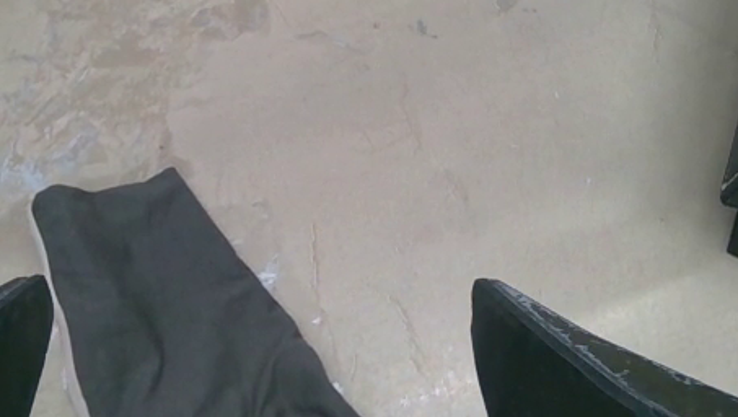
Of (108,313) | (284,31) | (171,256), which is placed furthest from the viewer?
(284,31)

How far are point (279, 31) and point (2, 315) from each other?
0.343 meters

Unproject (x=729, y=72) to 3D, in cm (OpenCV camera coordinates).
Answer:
(21.9, -8.4, 45.3)

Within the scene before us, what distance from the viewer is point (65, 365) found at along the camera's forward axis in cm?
34.3

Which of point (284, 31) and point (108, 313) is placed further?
point (284, 31)

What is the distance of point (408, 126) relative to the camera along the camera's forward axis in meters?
0.418

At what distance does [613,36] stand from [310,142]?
205 millimetres

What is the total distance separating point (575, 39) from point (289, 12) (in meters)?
0.181

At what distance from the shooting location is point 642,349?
38.2cm

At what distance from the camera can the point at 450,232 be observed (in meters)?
0.396

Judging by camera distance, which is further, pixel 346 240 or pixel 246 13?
pixel 246 13

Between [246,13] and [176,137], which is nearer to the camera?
[176,137]

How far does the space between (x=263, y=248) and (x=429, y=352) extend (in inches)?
4.06

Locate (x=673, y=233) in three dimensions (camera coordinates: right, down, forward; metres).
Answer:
(0.166, 0.013, 0.408)

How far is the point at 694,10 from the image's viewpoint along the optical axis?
1.540 feet

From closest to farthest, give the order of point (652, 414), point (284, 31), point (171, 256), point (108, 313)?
1. point (652, 414)
2. point (108, 313)
3. point (171, 256)
4. point (284, 31)

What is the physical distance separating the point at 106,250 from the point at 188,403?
3.42 inches

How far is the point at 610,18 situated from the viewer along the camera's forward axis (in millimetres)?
461

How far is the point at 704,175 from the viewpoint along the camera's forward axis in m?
0.424

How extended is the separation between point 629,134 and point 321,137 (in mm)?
181

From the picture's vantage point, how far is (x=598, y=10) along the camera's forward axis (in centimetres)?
46.2

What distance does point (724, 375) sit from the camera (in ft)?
1.252

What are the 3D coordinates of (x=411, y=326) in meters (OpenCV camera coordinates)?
(0.021, 0.061, 0.374)
